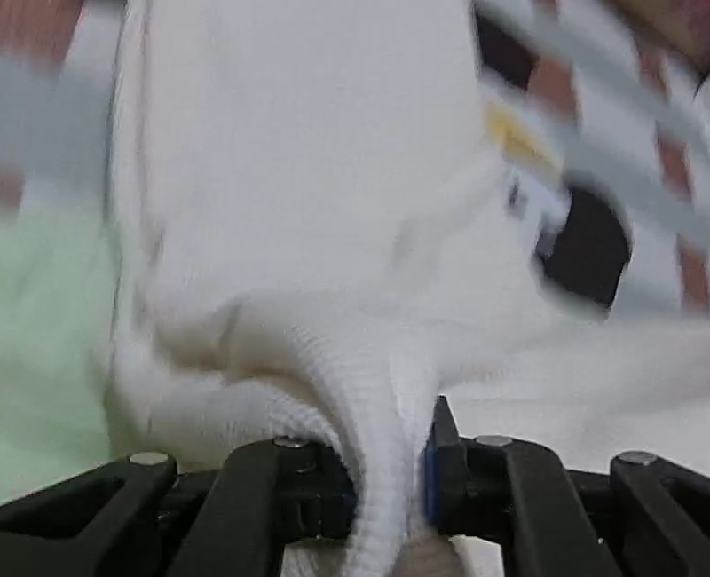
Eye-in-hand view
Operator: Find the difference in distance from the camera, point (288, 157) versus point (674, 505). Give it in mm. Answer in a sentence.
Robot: Subtracting the depth of point (674, 505) from that of point (288, 157) gives 266mm.
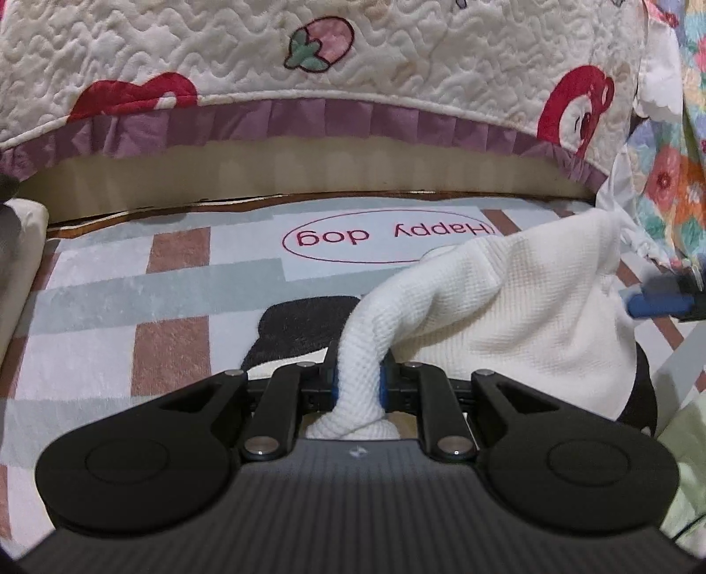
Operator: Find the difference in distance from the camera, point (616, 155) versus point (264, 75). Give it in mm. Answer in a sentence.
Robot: Subtracting the depth of point (264, 75) from that of point (616, 155) gives 199mm.
